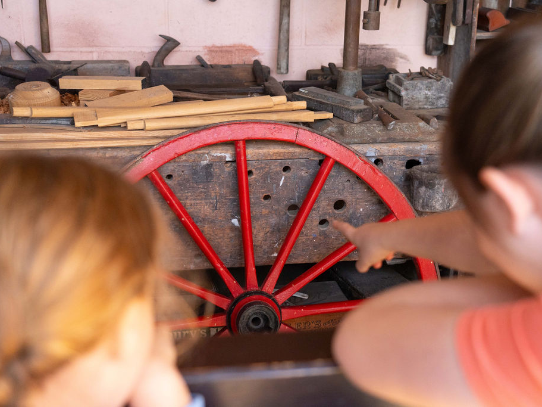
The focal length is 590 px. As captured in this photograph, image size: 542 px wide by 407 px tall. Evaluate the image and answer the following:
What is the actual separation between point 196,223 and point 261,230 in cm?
23

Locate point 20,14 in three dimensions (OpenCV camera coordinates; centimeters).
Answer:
(-131, -99, 310)

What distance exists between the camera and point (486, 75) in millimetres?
599

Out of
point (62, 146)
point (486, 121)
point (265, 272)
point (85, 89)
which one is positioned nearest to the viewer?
point (486, 121)

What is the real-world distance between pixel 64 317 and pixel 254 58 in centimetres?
293

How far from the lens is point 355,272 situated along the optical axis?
8.54 ft

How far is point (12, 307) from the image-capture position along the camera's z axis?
0.55 meters

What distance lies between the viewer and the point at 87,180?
62 cm

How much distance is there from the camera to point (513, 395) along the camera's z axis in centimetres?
57

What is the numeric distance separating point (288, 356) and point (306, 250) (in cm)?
125

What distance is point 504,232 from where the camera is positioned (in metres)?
0.63

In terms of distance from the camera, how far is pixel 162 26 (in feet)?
10.6

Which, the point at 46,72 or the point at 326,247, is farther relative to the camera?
the point at 46,72

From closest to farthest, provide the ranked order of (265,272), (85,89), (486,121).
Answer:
(486,121), (85,89), (265,272)

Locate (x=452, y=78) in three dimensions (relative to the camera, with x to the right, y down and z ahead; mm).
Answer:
(941, -645, 3060)

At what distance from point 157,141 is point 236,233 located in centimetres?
41

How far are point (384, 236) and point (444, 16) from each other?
2.55 meters

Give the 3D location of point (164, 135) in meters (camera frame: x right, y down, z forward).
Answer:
(-0.35, -0.23, 1.97)

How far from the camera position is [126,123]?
81.1 inches

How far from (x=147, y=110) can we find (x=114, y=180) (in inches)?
57.5

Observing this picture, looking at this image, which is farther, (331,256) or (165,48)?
(165,48)

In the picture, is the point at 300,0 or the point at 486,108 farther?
the point at 300,0

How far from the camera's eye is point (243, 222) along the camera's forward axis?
1929 mm
